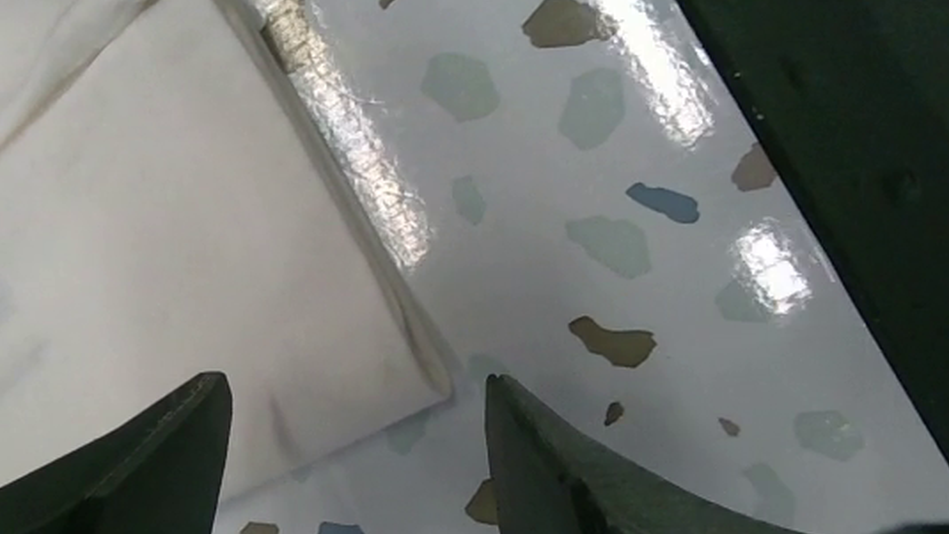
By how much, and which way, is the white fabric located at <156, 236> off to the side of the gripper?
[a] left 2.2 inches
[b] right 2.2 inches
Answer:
[a]
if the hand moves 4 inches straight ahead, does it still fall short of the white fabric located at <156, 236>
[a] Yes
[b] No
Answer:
[b]
